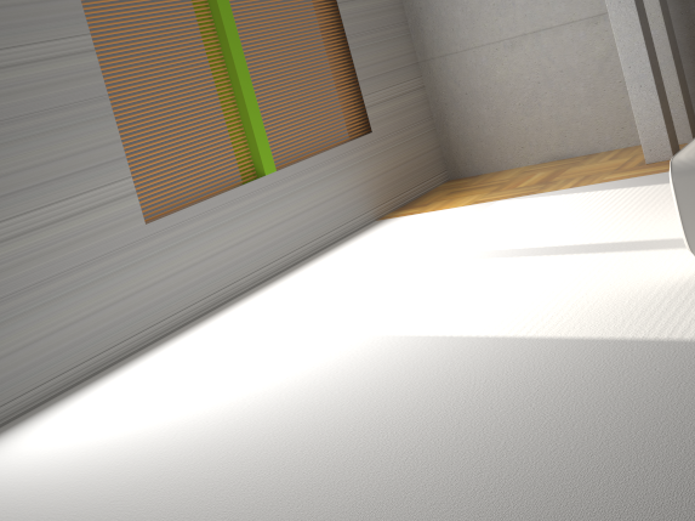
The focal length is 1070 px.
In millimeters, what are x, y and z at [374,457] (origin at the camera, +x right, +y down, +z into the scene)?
(87, 648, 3653)

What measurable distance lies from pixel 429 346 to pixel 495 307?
0.49m

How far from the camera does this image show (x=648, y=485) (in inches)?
116

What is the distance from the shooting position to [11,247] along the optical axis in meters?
5.50

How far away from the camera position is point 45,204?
5.71m

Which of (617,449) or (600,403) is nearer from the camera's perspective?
(617,449)

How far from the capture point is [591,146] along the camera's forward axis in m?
8.87

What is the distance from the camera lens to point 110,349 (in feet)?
19.7

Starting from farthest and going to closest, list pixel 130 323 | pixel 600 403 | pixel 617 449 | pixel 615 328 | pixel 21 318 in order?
pixel 130 323 → pixel 21 318 → pixel 615 328 → pixel 600 403 → pixel 617 449

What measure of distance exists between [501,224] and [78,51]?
2.88 metres

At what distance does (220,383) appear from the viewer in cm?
506

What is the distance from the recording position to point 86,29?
6103 mm

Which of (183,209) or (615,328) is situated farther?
(183,209)

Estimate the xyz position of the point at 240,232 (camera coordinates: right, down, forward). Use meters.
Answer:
(-0.71, -0.19, 7.07)

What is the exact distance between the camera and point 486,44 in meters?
9.04

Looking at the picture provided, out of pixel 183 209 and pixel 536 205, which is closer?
pixel 183 209

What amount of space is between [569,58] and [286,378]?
492 cm

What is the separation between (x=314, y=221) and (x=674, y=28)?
125 inches

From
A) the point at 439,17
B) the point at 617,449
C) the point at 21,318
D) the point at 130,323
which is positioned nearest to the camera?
the point at 617,449

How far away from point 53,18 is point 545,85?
447 cm

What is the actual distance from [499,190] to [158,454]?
185 inches

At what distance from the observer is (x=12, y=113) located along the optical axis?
559 cm

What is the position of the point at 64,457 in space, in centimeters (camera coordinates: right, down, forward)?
(-119, 82, 457)
